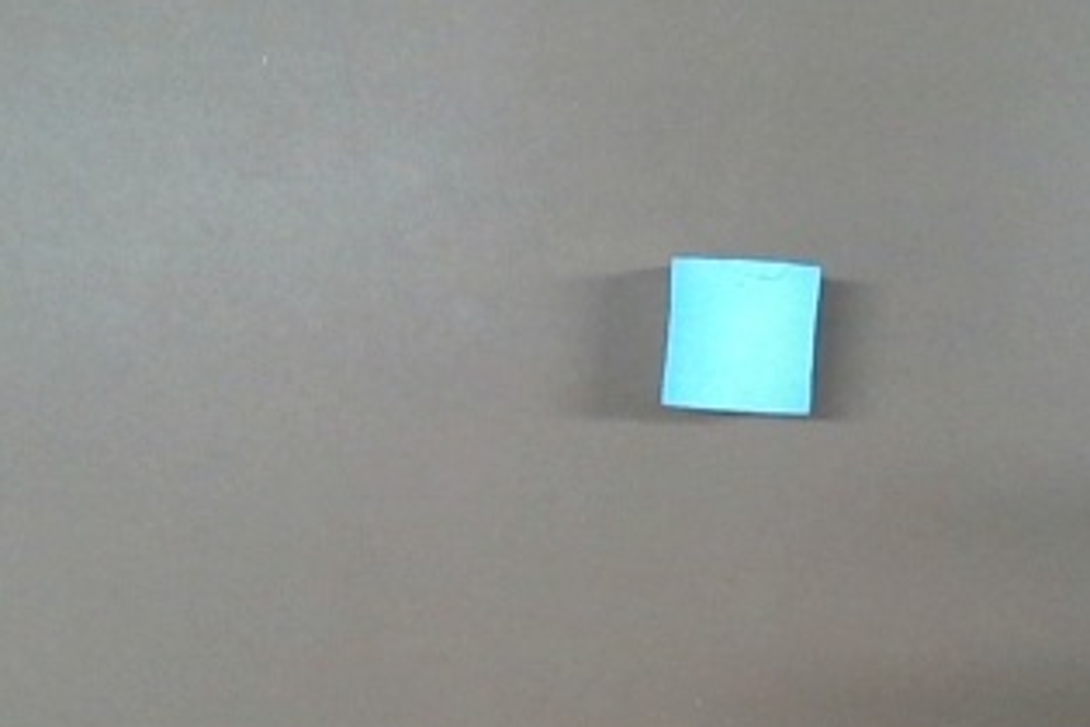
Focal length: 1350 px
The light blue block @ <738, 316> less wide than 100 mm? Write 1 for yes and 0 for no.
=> 1
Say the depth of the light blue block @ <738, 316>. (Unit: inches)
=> Maybe 21.1 in.
